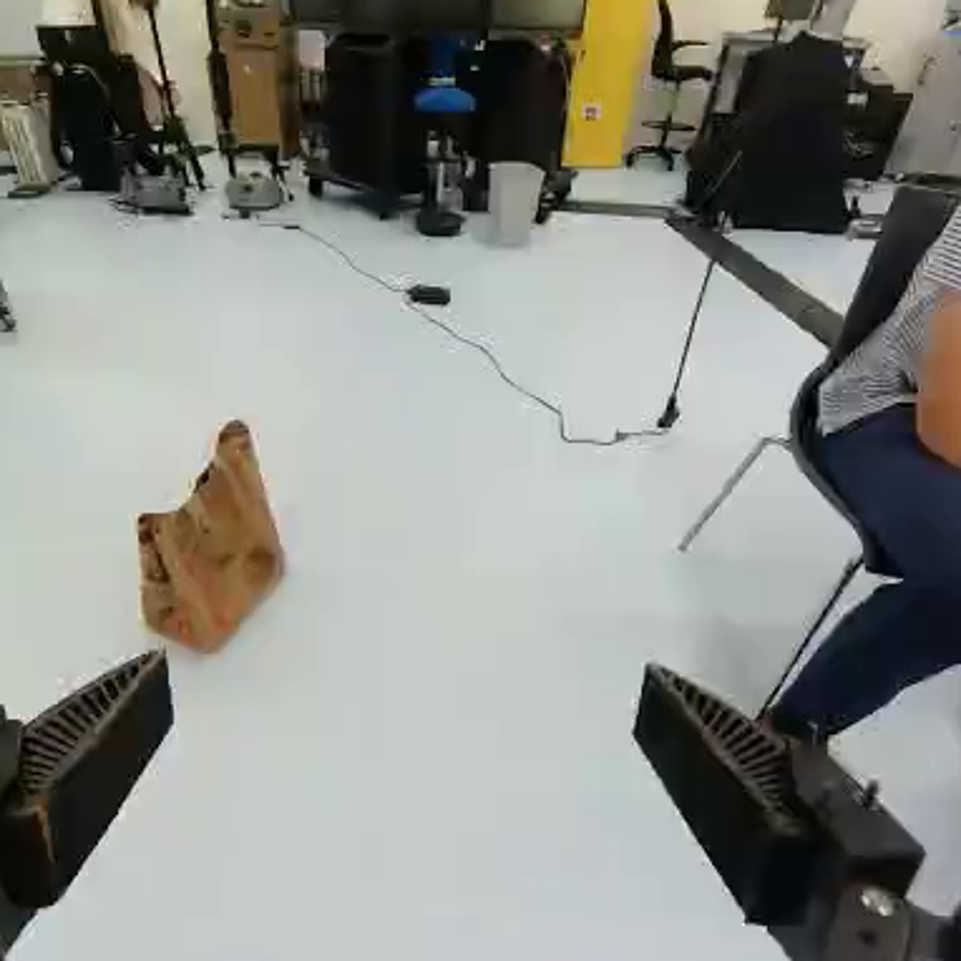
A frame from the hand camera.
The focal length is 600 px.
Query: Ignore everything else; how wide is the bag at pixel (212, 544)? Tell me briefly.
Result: The real width of the bag at pixel (212, 544) is roughly 38.7 cm.
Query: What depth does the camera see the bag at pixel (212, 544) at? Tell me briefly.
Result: The camera sees the bag at pixel (212, 544) at a depth of 122.7 cm.
